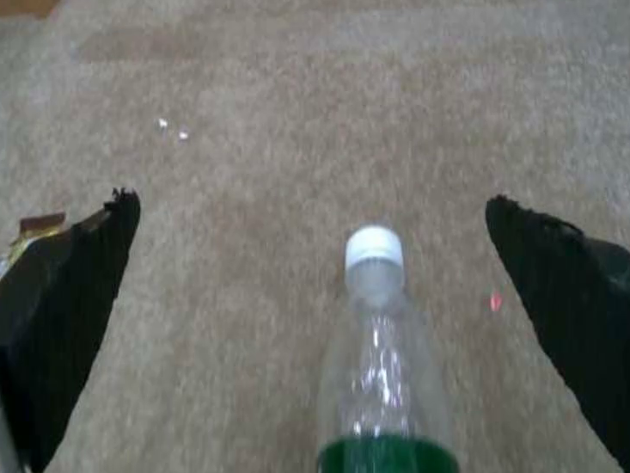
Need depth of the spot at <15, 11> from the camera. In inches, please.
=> Maybe 20.8 in.
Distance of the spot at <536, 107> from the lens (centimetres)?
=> Somewhere near 31.9 cm.
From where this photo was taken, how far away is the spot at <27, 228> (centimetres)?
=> 30.5 cm, roughly.
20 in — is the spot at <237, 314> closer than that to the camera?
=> yes
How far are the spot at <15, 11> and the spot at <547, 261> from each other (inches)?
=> Roughly 26.4 in.
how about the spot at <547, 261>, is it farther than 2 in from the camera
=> yes
